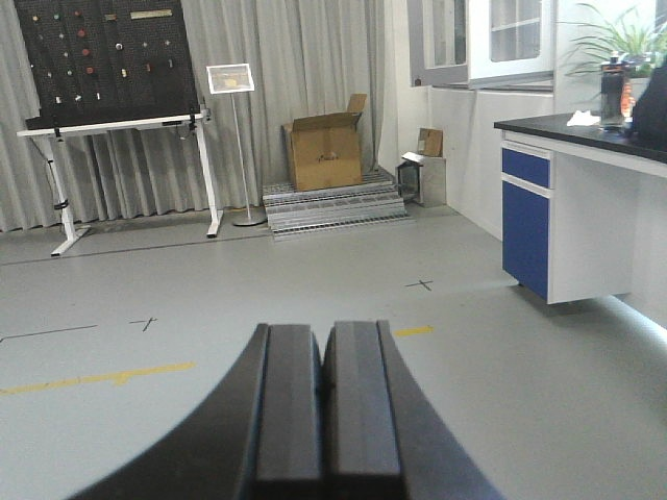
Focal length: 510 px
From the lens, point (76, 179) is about 411 cm away.
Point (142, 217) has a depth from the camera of 428 cm.
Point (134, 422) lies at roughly 168 cm from the camera.
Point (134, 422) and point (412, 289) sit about 135 cm from each other.
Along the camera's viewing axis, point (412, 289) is 247 cm out.
